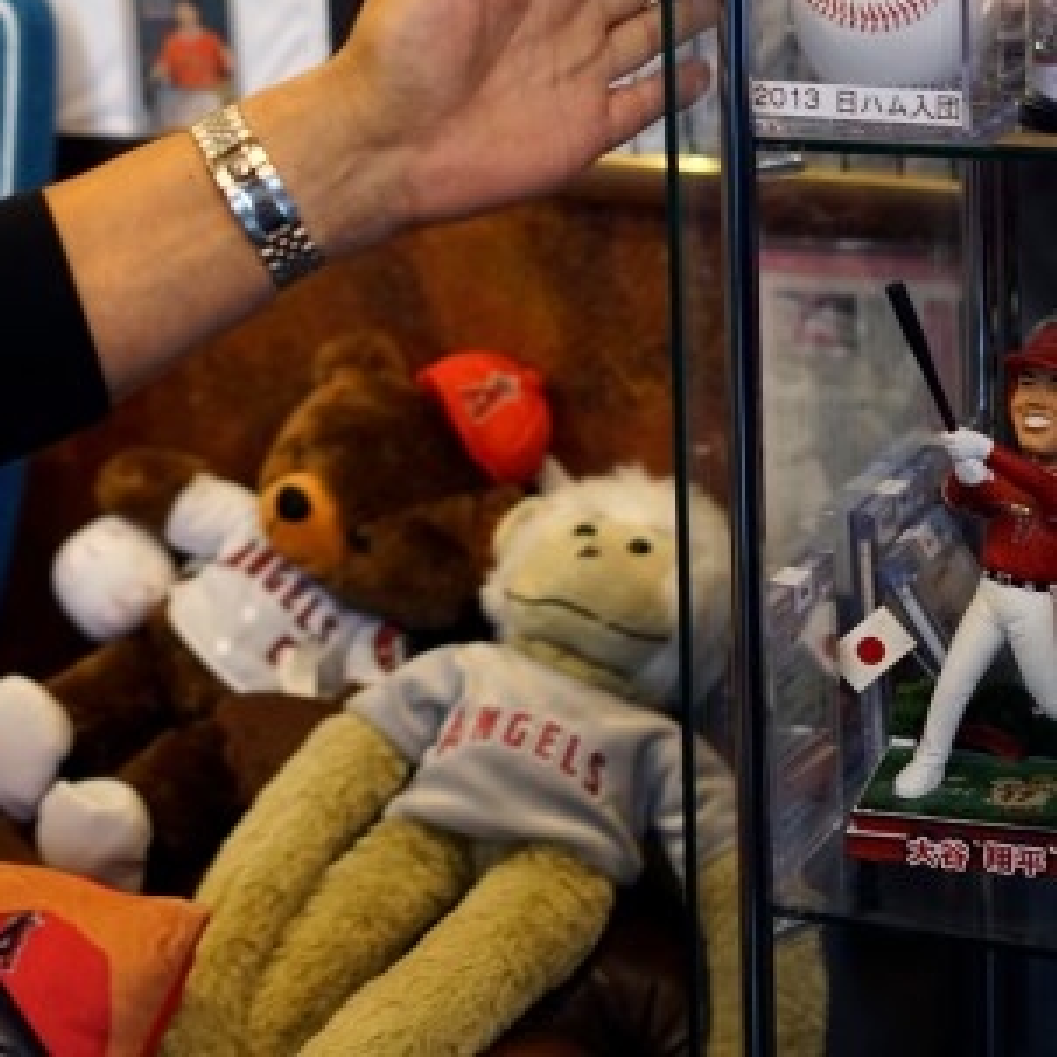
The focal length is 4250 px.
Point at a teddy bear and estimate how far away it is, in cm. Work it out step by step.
Pixel: (253, 596)
Edge pixels: (22, 820), (512, 358)
Size in the image = √((512 - 22)² + (820 - 358)²) = 673 px
Actual size ≈ 32.5 cm
Distance from the camera = focal length · actual size / size in the image = 4250 · 32.5 / 673 = 205.2 cm
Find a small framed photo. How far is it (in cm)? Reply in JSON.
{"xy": [183, 43], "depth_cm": 217.3}
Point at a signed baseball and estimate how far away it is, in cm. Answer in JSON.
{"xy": [890, 1], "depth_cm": 155.2}
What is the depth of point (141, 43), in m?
2.19
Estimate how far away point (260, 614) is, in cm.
206.2
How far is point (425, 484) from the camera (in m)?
2.02
